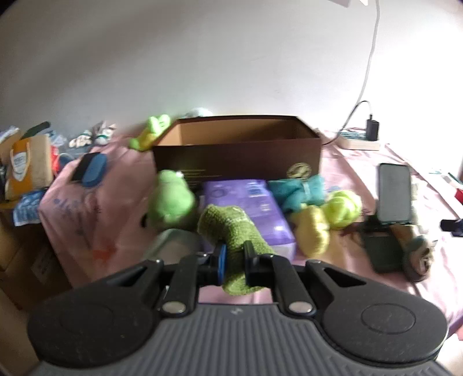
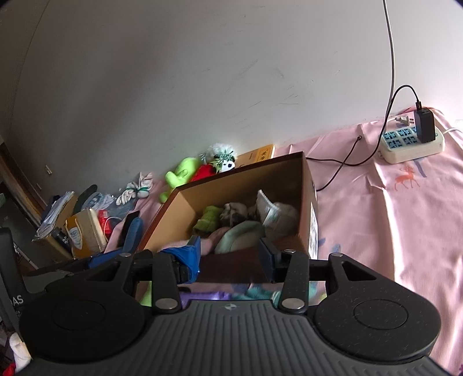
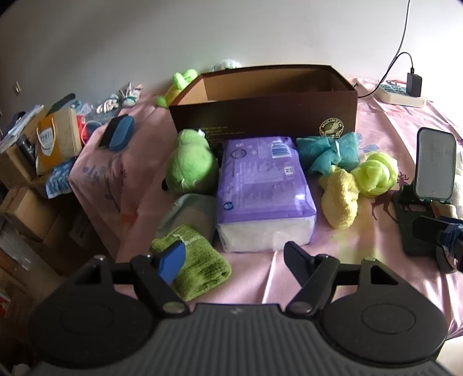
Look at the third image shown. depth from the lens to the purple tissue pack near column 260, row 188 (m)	0.235
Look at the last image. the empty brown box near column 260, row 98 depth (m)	0.295
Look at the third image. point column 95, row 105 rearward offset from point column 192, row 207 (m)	0.493
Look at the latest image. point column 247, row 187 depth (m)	0.239
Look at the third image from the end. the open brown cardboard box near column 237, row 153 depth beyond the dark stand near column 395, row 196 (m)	0.112
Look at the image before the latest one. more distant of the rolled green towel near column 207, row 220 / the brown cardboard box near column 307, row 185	rolled green towel
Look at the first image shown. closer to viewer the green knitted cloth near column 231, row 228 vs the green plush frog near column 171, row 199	green knitted cloth
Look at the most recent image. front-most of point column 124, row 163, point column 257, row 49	point column 124, row 163
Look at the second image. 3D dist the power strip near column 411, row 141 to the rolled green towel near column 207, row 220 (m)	0.500
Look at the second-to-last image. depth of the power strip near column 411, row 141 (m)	0.337
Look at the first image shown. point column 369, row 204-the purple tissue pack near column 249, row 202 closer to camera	purple tissue pack near column 249, row 202
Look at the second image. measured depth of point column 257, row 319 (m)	0.050
